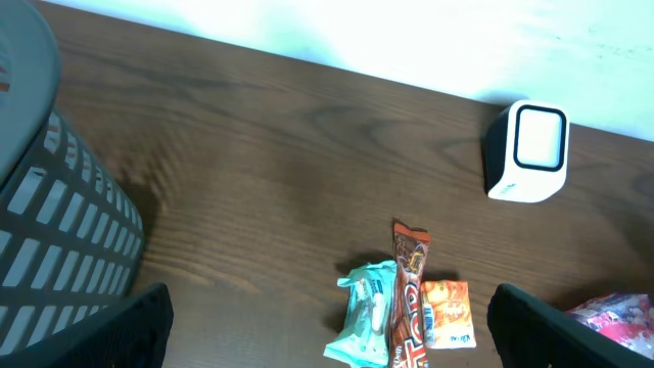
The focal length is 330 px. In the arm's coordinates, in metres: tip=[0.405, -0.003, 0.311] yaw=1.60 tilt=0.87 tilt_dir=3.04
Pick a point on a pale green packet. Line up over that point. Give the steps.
Pale green packet: pixel (360, 346)
Spot straight below the gripper: (285, 319)
Gap right in the picture ~ 0.078 m
Gap up in the picture ~ -0.026 m
Picture right, in the arm's axes = (cos(yaw), sin(yaw)) = (cos(1.60), sin(1.60)) = (-0.029, 1.000)
Picture up, in the arm's axes = (-sin(yaw), cos(yaw)) = (-1.000, -0.029)
Move = gap right * picture right + gap up * picture up = 0.078 * (-0.029, 1.000) + (-0.026) * (-1.000, -0.029) = (0.024, 0.079) m
New position = tip + move = (0.405, -0.003) + (0.024, 0.079) = (0.429, 0.076) m
Distance to move = sqrt(0.024**2 + 0.079**2) = 0.083 m
Lined up already (within 0.02 m)? 0.083 >= 0.02, so no
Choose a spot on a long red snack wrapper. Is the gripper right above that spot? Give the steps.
Long red snack wrapper: pixel (412, 239)
Spot straight below the gripper: (285, 319)
Gap right in the picture ~ 0.159 m
Gap up in the picture ~ 0.098 m
Picture right, in the arm's axes = (cos(yaw), sin(yaw)) = (cos(1.60), sin(1.60)) = (-0.029, 1.000)
Picture up, in the arm's axes = (-sin(yaw), cos(yaw)) = (-1.000, -0.029)
Move = gap right * picture right + gap up * picture up = 0.159 * (-0.029, 1.000) + 0.098 * (-1.000, -0.029) = (-0.103, 0.156) m
New position = tip + move = (0.405, -0.003) + (-0.103, 0.156) = (0.302, 0.153) m
Distance to move = sqrt((-0.103)**2 + 0.156**2) = 0.187 m
Lined up (within 0.02 m)? 0.187 >= 0.02, so no
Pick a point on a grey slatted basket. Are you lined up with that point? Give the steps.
Grey slatted basket: pixel (72, 224)
Spot straight below the gripper: (285, 319)
Gap right in the picture ~ -0.157 m
Gap up in the picture ~ 0.056 m
Picture right, in the arm's axes = (cos(yaw), sin(yaw)) = (cos(1.60), sin(1.60)) = (-0.029, 1.000)
Picture up, in the arm's axes = (-sin(yaw), cos(yaw)) = (-1.000, -0.029)
Move = gap right * picture right + gap up * picture up = -0.157 * (-0.029, 1.000) + 0.056 * (-1.000, -0.029) = (-0.051, -0.159) m
New position = tip + move = (0.405, -0.003) + (-0.051, -0.159) = (0.354, -0.162) m
Distance to move = sqrt((-0.051)**2 + (-0.159)**2) = 0.167 m
Lined up (within 0.02 m)? 0.167 >= 0.02, so no
